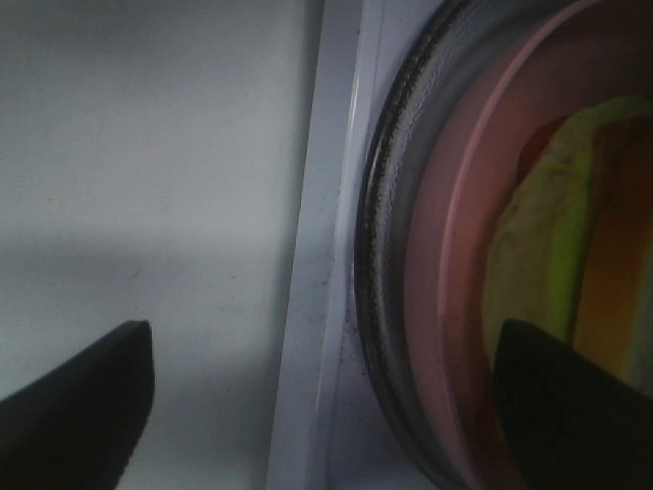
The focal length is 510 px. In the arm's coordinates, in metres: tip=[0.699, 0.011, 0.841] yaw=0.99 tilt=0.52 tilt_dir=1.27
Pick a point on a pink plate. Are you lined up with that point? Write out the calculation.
Pink plate: pixel (588, 56)
Spot straight below the gripper: (203, 256)
Offset right in the image ≈ 0.134 m
Offset up in the image ≈ 0.077 m
Image right, in the arm's axes = (cos(yaw), sin(yaw)) = (cos(0.99), sin(0.99)) = (0.549, 0.836)
Image up, in the arm's axes = (-sin(yaw), cos(yaw)) = (-0.836, 0.549)
Move = offset right * image right + offset up * image up = 0.134 * (0.549, 0.836) + 0.077 * (-0.836, 0.549) = (0.009, 0.154) m
Goal = tip + move = (0.699, 0.011) + (0.009, 0.154) = (0.708, 0.165) m
Length of the move = sqrt(0.009^2 + 0.154^2) = 0.154 m
Lined up (within 0.02 m)? 0.154 >= 0.02, so no
